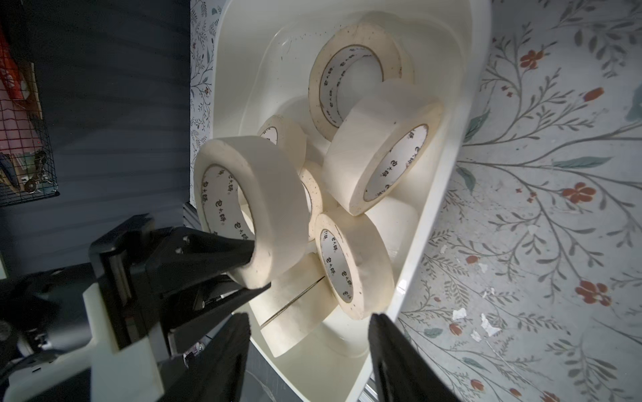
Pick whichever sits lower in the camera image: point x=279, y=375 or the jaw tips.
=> Point x=279, y=375.
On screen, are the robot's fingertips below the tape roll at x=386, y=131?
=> Yes.
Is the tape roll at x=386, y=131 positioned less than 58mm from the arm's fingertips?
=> No.
